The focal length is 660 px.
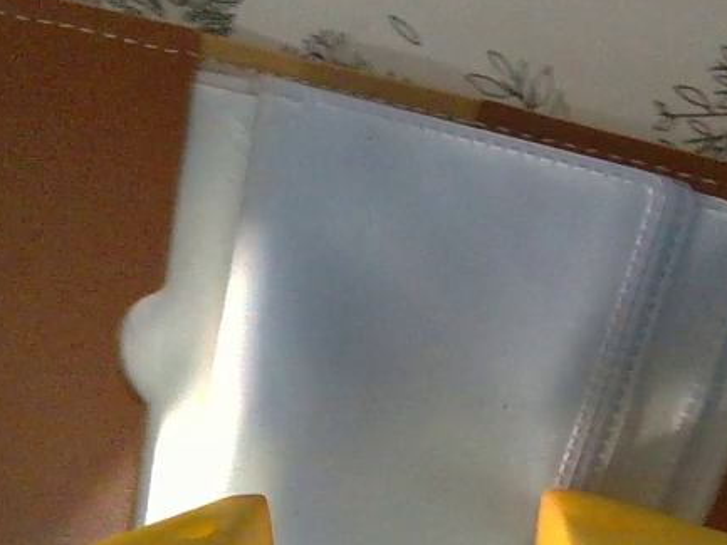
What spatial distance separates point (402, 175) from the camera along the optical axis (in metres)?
0.09

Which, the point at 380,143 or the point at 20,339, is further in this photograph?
the point at 20,339

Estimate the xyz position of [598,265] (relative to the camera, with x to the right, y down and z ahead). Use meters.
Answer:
(0.030, -0.001, 0.082)

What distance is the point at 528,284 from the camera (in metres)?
0.09

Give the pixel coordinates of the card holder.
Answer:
(24, 260)

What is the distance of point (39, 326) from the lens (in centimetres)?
10.9

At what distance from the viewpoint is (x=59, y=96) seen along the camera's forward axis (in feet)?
0.33

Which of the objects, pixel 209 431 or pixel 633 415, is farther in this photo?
pixel 209 431

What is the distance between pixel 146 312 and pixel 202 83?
0.04 m

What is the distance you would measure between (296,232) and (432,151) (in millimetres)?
23

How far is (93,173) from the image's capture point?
0.339 ft

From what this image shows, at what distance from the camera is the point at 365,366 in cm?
9.5

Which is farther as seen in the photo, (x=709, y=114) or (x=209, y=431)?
(x=209, y=431)

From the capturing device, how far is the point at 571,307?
3.33 inches

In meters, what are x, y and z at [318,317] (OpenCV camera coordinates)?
(-0.006, 0.007, 0.095)

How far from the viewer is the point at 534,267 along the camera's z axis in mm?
85

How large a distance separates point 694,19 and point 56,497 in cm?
12.6
